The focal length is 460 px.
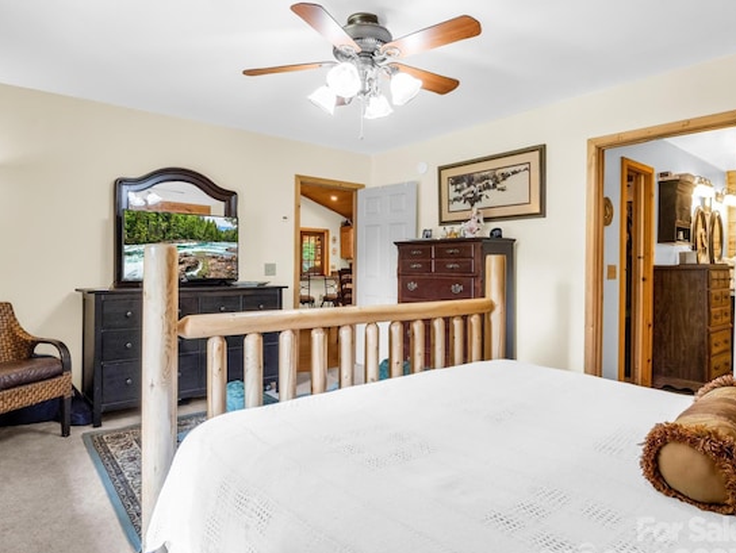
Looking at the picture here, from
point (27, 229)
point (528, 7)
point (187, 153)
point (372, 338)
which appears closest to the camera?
point (372, 338)

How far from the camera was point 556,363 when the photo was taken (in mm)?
3831

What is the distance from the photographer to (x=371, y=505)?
2.96ft

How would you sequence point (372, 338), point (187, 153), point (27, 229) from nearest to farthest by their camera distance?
point (372, 338) < point (27, 229) < point (187, 153)

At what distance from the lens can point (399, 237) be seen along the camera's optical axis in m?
5.02

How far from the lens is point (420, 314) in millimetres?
2126

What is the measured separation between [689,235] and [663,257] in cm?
54

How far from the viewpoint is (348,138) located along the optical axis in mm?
4783

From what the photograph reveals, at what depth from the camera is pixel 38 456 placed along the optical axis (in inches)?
106

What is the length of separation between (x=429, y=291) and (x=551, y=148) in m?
1.58

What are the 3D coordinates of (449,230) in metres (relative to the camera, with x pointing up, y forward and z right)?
(0.46, 4.60, 0.81)

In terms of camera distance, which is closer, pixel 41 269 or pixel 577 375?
pixel 577 375

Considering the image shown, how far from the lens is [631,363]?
14.7 feet

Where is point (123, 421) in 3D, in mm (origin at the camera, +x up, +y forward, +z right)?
(-1093, 3371, -1848)

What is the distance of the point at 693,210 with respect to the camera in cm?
515

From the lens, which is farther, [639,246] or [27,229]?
[639,246]

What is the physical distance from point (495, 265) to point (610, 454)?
1.29 m

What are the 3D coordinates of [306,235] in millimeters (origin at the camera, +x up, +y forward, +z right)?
(924, 10295, -1409)

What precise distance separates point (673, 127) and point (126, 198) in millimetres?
4132

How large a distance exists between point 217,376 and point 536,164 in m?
3.34

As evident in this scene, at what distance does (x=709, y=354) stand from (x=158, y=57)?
5.10m

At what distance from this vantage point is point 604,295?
3.99 metres

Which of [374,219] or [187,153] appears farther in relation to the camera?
[374,219]
